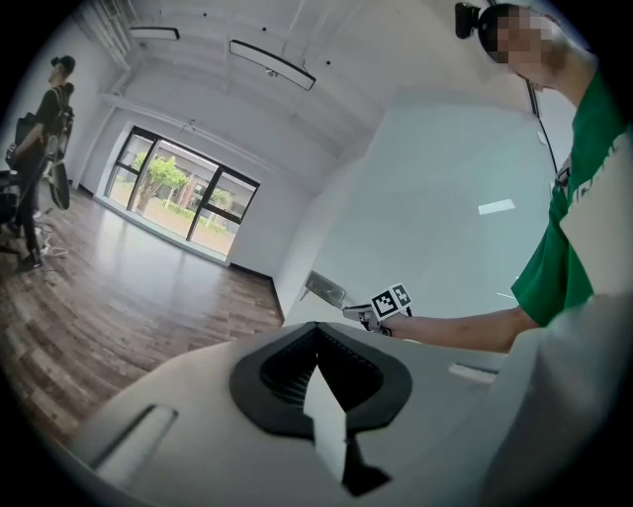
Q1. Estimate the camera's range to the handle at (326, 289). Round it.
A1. 0.6 m.

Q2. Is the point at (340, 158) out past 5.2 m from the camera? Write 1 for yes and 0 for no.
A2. 0

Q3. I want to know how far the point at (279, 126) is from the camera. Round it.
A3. 2.6 m.

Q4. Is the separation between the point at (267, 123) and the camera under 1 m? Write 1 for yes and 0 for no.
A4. 0

